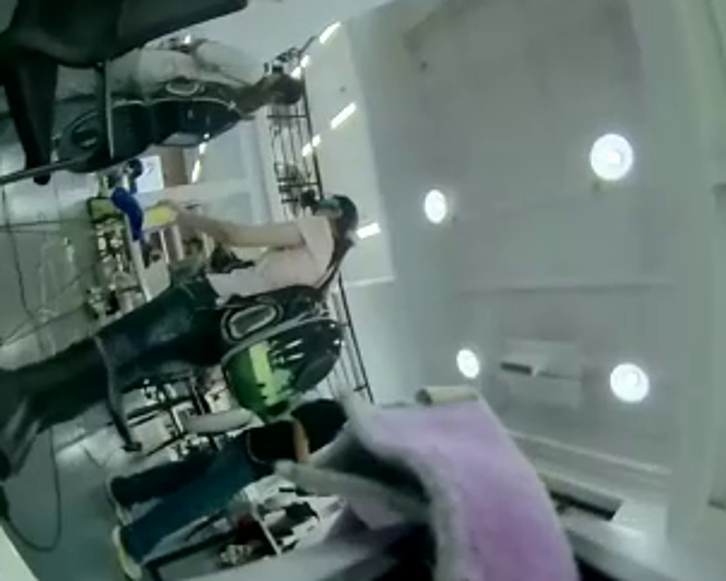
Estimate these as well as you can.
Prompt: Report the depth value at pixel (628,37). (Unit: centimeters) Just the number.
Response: 336.8

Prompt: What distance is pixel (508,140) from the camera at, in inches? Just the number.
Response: 210.7

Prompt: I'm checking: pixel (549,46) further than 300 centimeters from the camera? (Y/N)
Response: Y

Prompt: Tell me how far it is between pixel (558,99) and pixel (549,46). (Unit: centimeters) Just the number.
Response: 84.4

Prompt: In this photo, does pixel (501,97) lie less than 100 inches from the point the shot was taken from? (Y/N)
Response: N

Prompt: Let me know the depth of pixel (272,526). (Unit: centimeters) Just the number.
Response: 488.6

